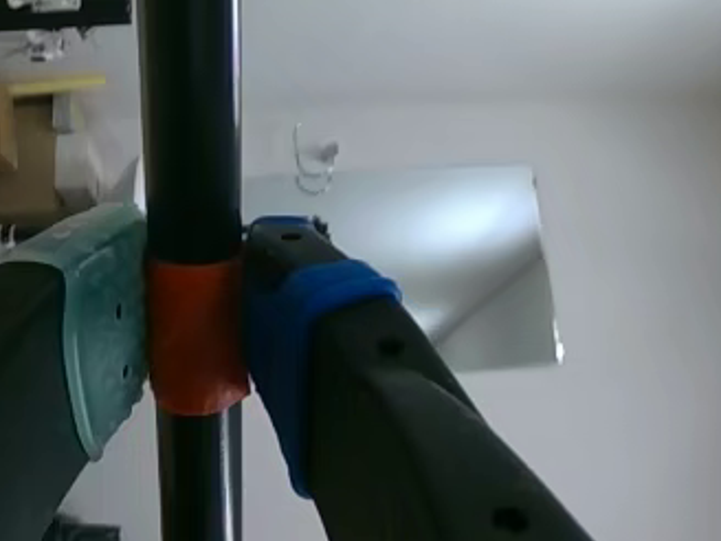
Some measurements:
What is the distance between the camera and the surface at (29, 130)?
Roughly 236.0 centimeters
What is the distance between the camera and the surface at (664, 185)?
Roughly 268.7 centimeters
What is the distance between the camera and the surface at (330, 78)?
Roughly 249.4 centimeters
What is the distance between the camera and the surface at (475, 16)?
Roughly 221.5 centimeters
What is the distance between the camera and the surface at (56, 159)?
Roughly 236.9 centimeters
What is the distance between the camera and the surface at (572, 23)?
Roughly 228.0 centimeters
